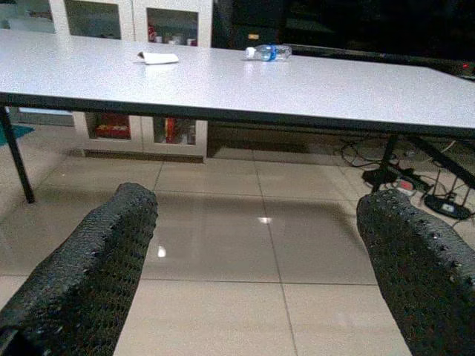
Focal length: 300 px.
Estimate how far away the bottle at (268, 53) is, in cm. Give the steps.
Physical size ≈ 14.3 cm
Opposite edges: (246, 53), (291, 53)
Size in the image = 291 - 246 = 45 px
Distance = focal length * physical size / size in the image = 300 * 14.3 / 45 = 95.3 cm
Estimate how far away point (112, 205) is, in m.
0.080
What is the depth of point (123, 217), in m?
0.077
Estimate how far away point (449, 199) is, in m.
1.515
